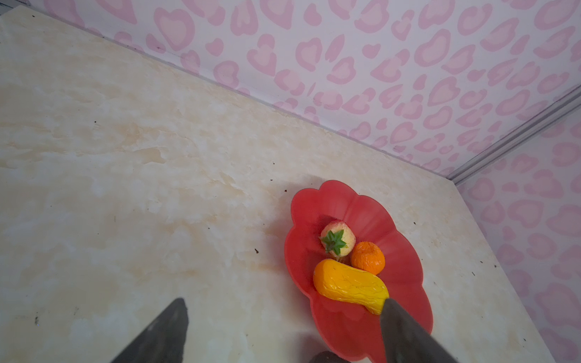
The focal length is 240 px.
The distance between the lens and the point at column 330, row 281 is 31.4 centimeters.
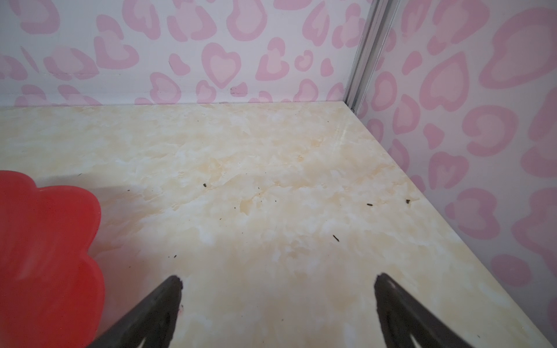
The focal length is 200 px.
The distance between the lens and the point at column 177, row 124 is 33.2 centimeters.
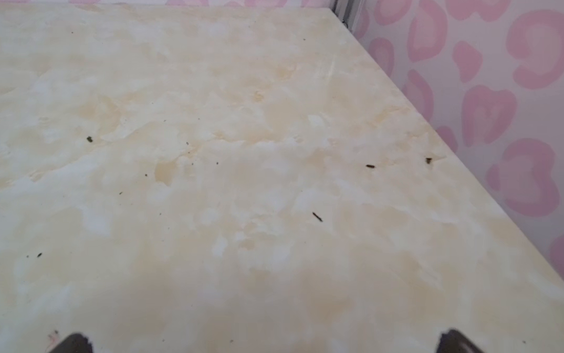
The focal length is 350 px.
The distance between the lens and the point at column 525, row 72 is 31.2 centimeters.
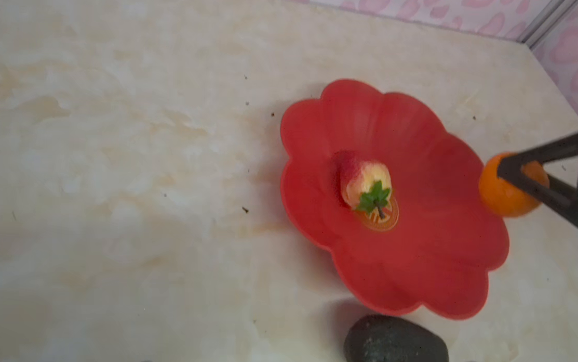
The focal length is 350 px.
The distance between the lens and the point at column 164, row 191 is 32.2 centimeters.
